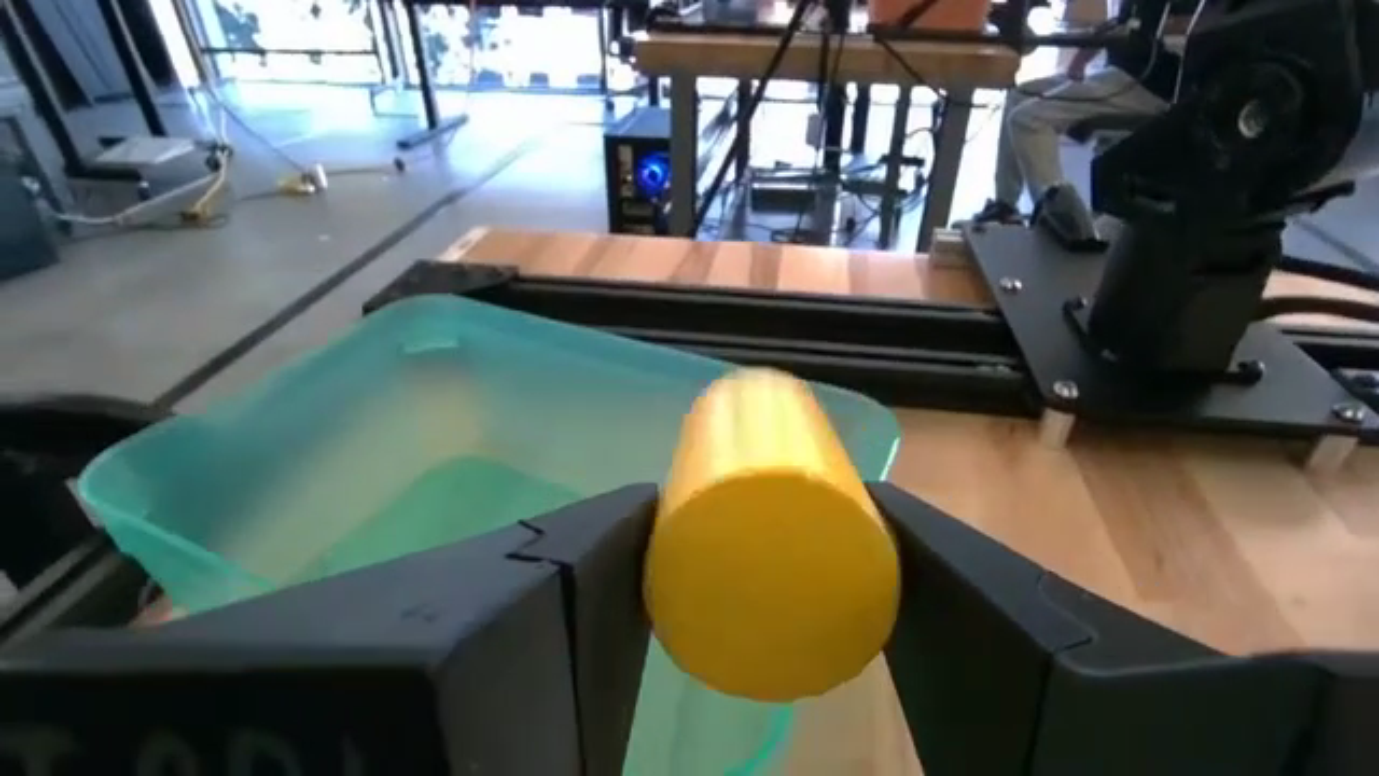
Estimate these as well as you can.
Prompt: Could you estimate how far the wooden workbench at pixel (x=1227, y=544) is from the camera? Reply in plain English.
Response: The wooden workbench at pixel (x=1227, y=544) sits about 24.1 cm away.

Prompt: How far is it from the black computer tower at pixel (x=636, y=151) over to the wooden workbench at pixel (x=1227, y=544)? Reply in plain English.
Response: Roughly 209.1 cm in a straight line.

